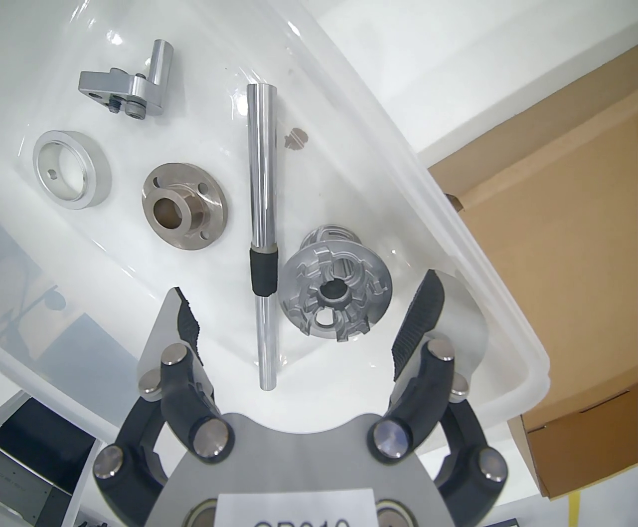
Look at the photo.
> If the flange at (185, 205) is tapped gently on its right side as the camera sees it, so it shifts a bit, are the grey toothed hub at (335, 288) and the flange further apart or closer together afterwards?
further apart
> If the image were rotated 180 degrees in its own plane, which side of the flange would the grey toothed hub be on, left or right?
left
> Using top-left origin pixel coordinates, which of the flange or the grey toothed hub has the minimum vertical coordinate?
the flange
